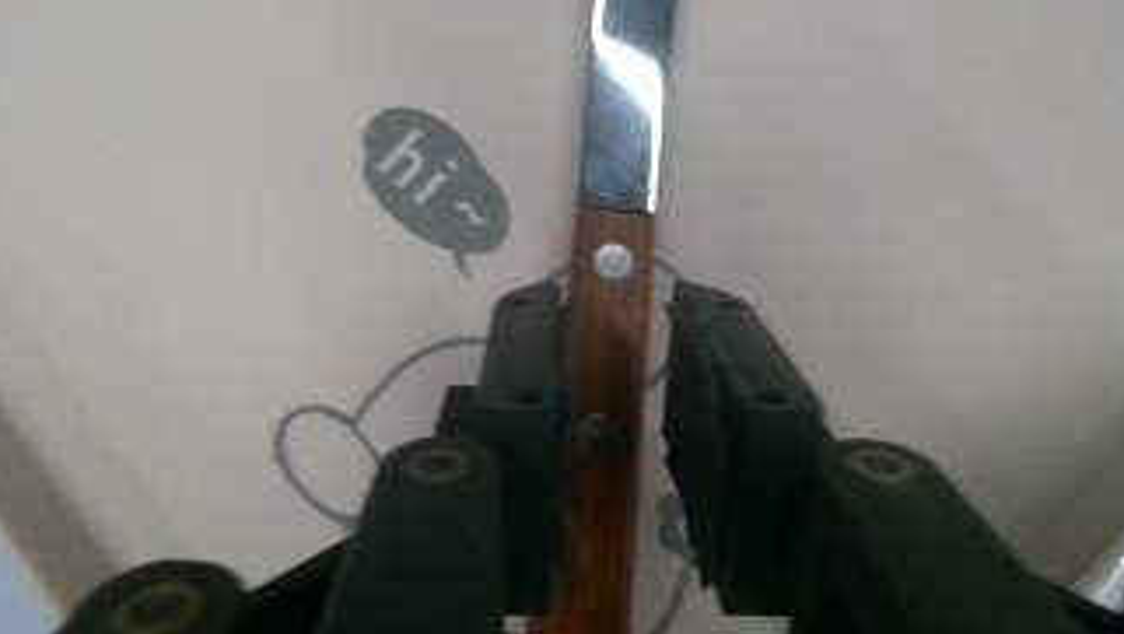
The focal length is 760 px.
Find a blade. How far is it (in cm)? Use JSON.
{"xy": [625, 61], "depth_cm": 12.4}
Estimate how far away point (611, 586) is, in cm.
9.8
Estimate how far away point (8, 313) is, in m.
0.128
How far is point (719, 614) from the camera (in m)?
0.120
